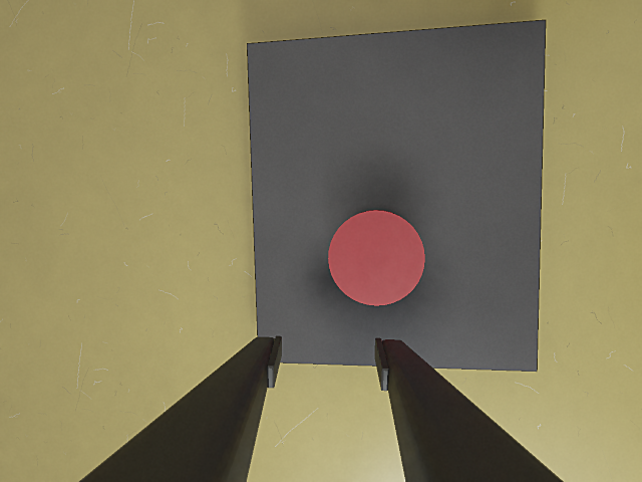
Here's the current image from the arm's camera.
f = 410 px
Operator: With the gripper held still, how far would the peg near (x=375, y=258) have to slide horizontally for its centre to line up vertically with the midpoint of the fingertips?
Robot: 30mm.
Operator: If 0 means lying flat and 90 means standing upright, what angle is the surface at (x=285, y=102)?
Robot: 0 degrees.
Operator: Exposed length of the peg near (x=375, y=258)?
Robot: 15mm.
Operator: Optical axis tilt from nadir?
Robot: 10 degrees.
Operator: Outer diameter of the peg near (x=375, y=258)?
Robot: 39mm.
